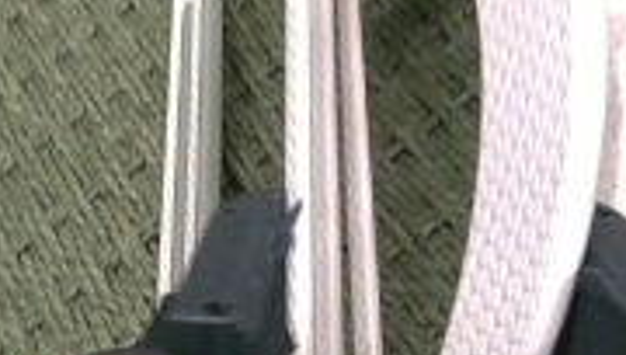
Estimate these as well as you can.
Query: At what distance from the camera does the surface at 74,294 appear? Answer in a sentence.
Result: The estimated depth of the surface at 74,294 from the camera is 20.9 cm.
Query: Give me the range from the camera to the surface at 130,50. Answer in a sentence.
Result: The surface at 130,50 is at a depth of 24.2 cm.
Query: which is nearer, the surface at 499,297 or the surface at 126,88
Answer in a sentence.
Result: Comparing the surface at 499,297 and the surface at 126,88, the smaller distance from the camera belongs to the surface at 499,297.
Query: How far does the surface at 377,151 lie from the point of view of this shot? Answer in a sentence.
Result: In this image, the depth of the surface at 377,151 is roughly 20.8 cm.
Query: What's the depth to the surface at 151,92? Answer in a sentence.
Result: Looking through the camera, the surface at 151,92 is about 23.3 cm away.
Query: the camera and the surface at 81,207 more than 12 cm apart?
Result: Yes.
